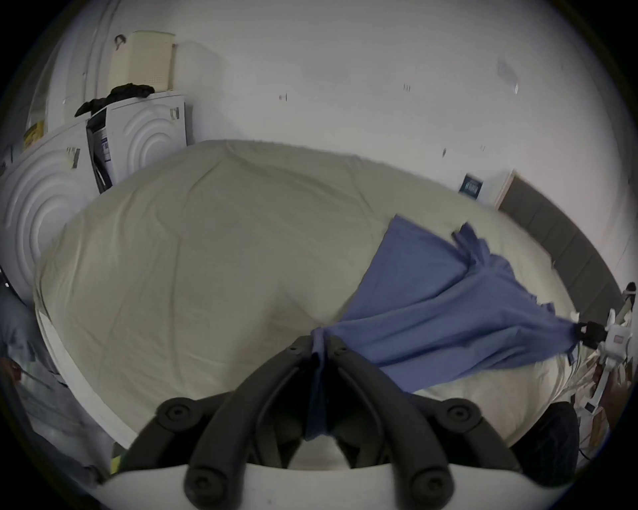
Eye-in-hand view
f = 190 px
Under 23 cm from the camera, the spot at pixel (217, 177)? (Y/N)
N

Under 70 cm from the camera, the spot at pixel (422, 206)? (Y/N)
Y

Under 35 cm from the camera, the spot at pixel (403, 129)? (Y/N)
N

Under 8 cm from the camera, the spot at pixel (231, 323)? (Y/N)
N

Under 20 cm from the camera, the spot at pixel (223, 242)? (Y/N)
N

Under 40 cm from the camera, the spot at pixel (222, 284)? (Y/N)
Y

